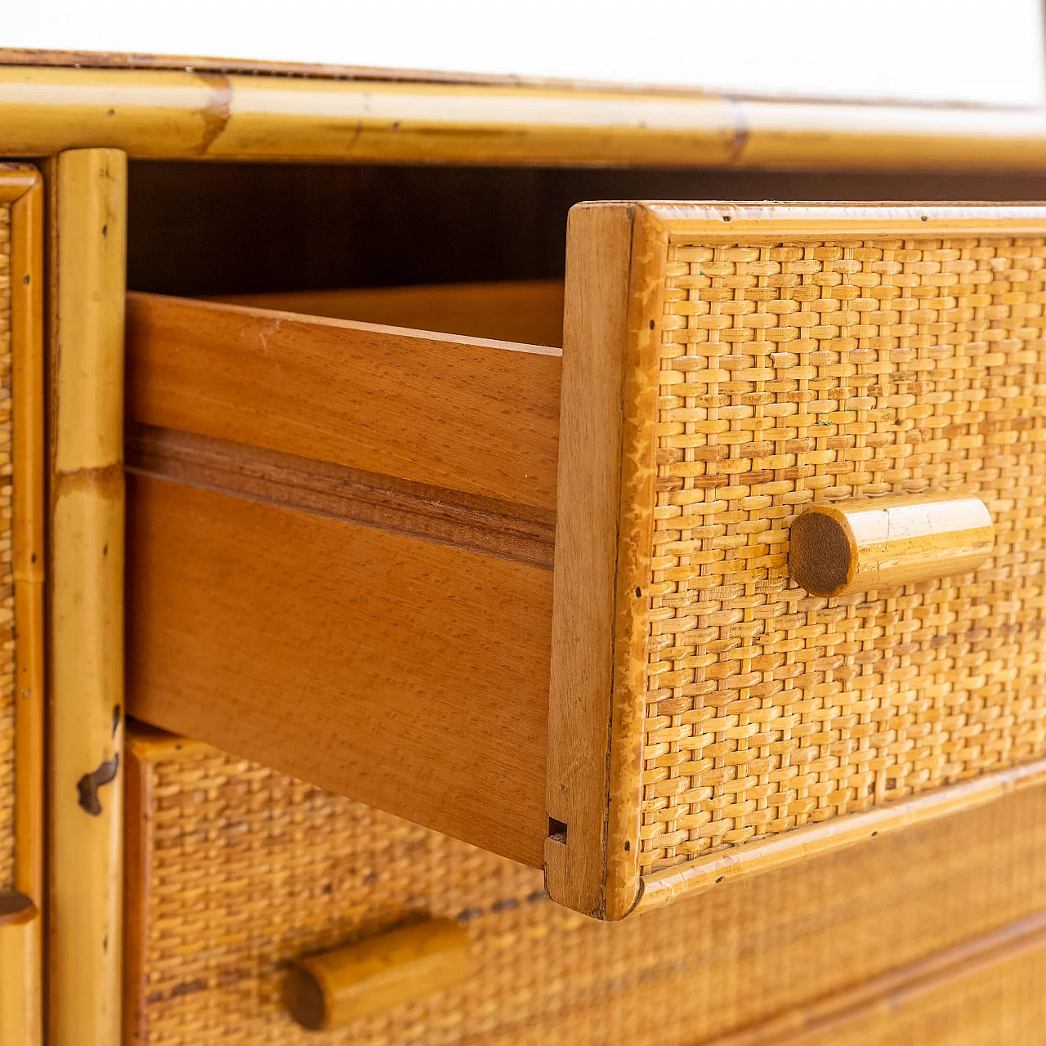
Prompt: Can you estimate how wide the wooden dowel pin at pixel (887, 542) actually is? Use a full sentence.
Response: A grasp on the wooden dowel pin at pixel (887, 542) requires a jaw opening of about 21 mm.

Prompt: Tell me the distance between the camera and the wooden dowel pin at pixel (887, 542). Use a full sentence.
Response: By my estimate, the wooden dowel pin at pixel (887, 542) is 492 mm from the camera.

